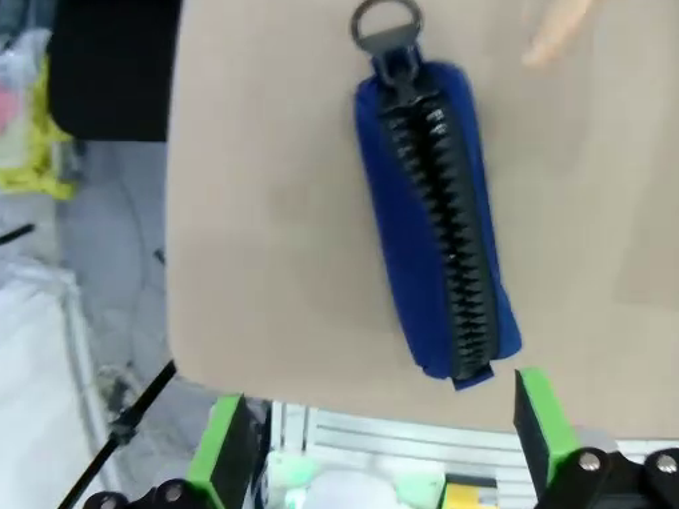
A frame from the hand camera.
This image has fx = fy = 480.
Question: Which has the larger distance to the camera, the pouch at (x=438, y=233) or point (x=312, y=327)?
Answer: point (x=312, y=327)

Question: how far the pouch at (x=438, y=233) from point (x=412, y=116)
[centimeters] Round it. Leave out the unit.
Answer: 7

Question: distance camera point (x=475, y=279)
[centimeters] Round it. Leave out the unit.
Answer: 26

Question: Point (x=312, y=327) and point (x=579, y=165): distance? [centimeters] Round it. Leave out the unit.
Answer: 25

